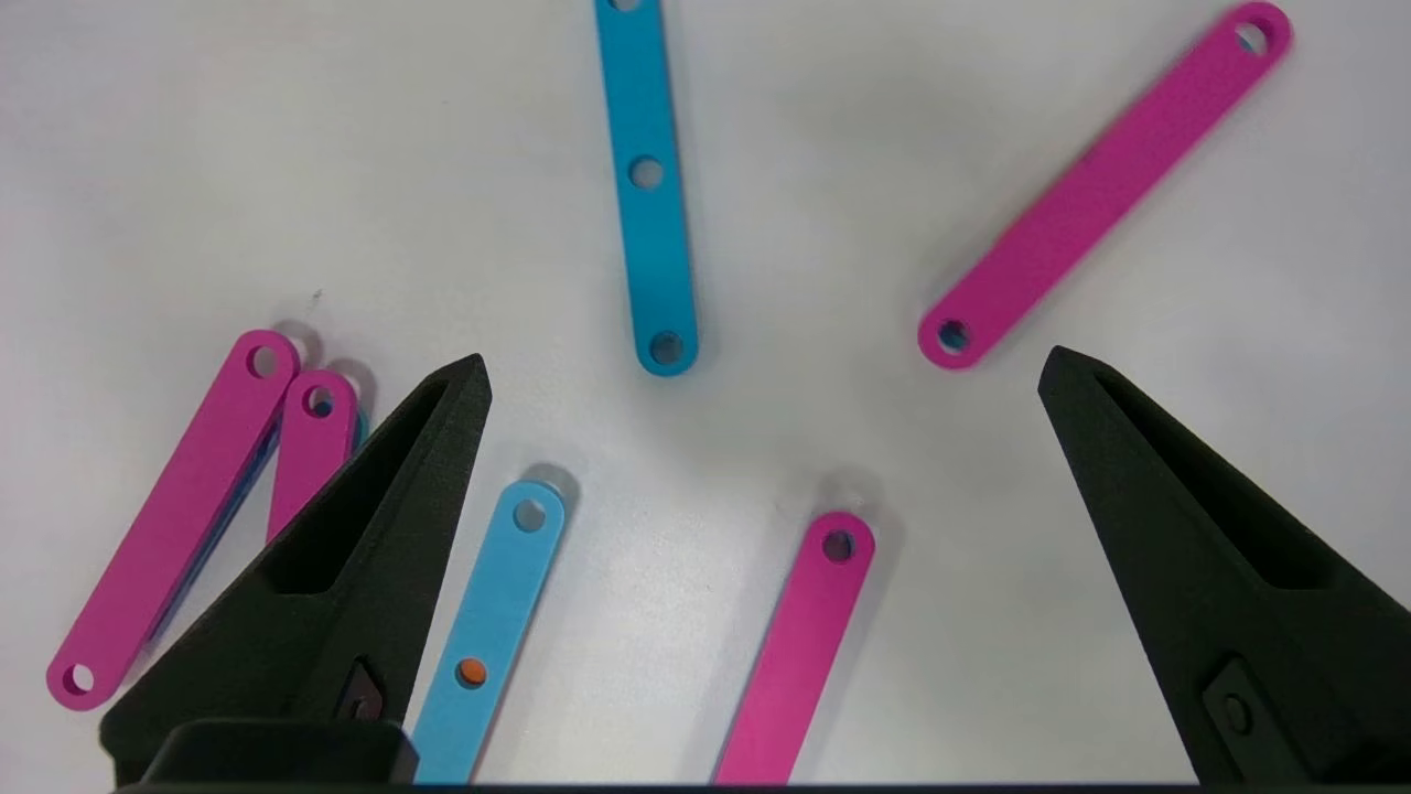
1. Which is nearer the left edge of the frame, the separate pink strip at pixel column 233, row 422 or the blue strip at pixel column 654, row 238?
the separate pink strip
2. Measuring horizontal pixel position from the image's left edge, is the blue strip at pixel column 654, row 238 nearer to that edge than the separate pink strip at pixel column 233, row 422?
no
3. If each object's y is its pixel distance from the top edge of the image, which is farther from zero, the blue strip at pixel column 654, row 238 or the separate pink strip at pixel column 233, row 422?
the separate pink strip
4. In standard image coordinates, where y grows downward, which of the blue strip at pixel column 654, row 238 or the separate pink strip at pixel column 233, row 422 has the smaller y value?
the blue strip
